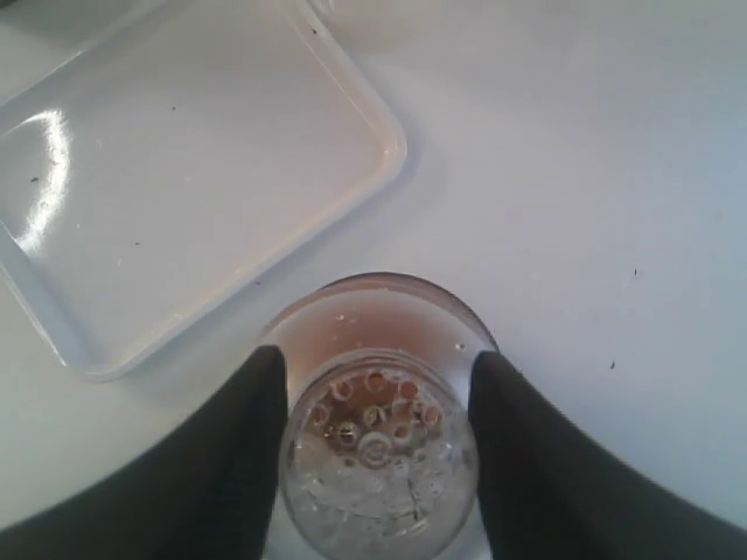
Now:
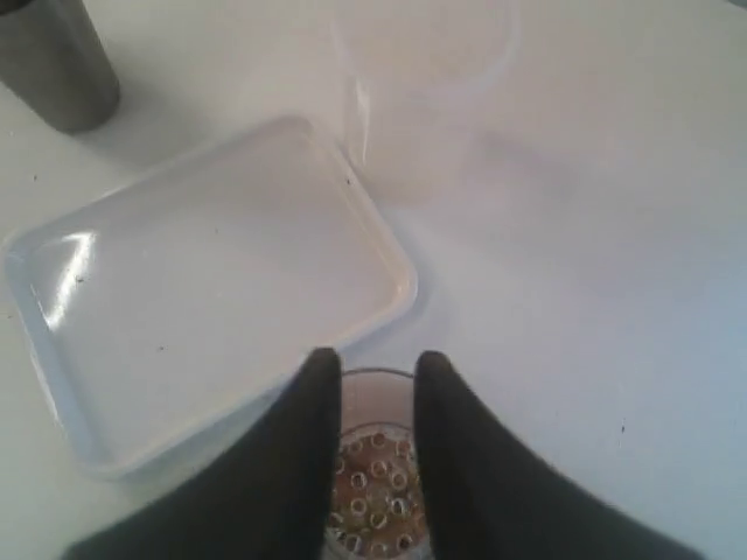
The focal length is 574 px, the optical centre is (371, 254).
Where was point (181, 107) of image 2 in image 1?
out of view
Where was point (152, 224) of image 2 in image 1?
[101, 107]
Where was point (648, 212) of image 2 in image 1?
[663, 30]
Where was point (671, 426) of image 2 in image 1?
[685, 266]
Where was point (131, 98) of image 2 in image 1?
out of view
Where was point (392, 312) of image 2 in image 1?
[381, 178]
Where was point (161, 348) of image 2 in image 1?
[138, 242]
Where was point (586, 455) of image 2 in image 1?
[595, 305]
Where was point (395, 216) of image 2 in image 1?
[373, 68]
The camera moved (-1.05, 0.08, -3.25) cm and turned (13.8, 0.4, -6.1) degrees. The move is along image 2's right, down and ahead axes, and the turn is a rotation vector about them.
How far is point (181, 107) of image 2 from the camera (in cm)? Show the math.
In image 1: out of view, so can't triangulate
Estimated depth ≈ 44.1 cm
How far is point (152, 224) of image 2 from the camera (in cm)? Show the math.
In image 1: (101, 107)
Lens distortion: small
Without the rotation = (101, 107) rotated by (-13.8, -0.4, 6.1) degrees = (116, 221)
Parallax in x = 116 − 152 = -36 px
Pixels from centre = 116 − 371 = -255 px
Depth = (focal length × move right − pixels from centre × move ahead) ÷ parallax = (574 × (-1.05) − (-255) × (-3.25)) ÷ (-36) = (-602.7 − 828.75) ÷ (-36) = -1431.45 ÷ (-36) = 39.8 cm
